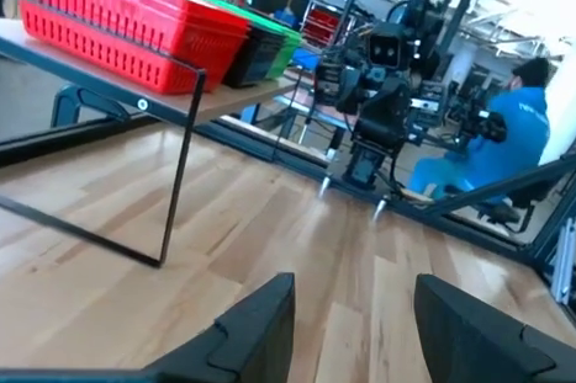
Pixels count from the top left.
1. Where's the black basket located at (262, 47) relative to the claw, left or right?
left
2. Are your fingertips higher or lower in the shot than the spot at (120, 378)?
higher
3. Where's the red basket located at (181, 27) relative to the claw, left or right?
left
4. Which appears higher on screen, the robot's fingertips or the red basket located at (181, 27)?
the red basket located at (181, 27)
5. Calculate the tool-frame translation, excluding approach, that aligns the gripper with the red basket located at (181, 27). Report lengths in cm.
11.3 centimeters left, then 9.0 centimeters up
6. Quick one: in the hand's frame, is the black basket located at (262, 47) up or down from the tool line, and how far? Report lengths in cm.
8.9 centimeters up
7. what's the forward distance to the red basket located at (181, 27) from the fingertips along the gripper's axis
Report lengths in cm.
21.4 centimeters
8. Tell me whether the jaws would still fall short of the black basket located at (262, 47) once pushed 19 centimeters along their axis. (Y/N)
Y
